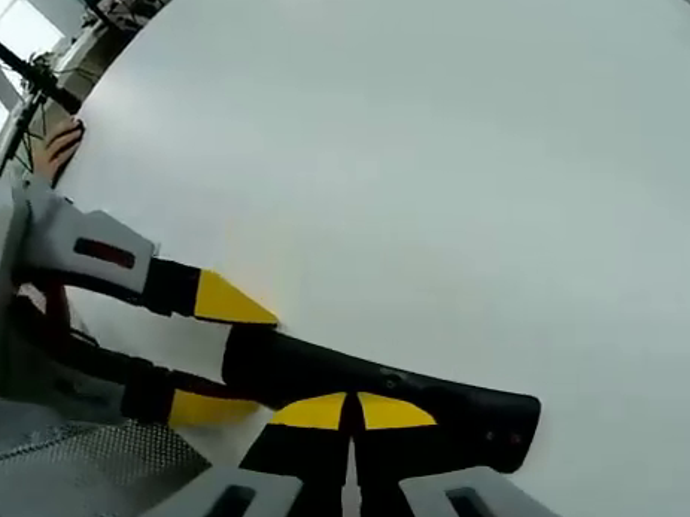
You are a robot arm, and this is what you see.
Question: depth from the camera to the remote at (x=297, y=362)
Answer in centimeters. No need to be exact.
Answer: 14 centimeters

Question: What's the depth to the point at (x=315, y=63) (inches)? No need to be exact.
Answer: 9 inches

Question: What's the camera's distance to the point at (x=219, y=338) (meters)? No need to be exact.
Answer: 0.17 meters

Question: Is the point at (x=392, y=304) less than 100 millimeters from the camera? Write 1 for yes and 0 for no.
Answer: 0

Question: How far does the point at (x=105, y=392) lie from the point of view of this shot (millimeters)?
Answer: 89 millimeters

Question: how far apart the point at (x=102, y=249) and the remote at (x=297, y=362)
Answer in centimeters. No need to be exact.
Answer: 10 centimeters

